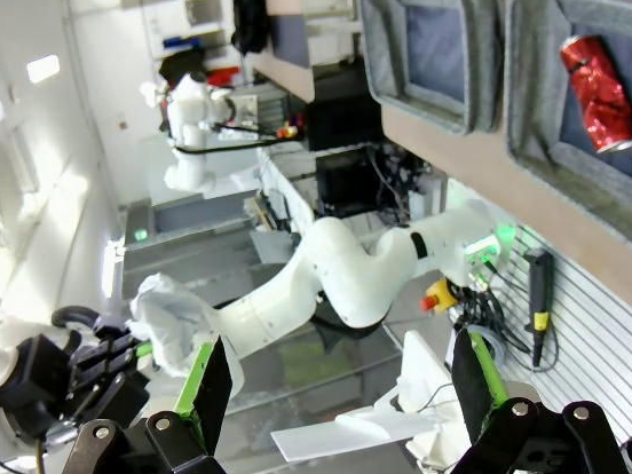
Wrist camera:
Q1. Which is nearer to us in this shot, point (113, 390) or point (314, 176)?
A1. Point (113, 390).

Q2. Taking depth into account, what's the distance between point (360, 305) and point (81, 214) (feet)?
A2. Approximately 13.4 feet.

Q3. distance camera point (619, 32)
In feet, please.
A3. Approximately 1.1 feet.

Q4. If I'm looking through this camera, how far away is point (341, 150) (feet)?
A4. Approximately 9.8 feet.

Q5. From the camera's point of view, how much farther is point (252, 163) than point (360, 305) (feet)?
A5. Approximately 6.4 feet.

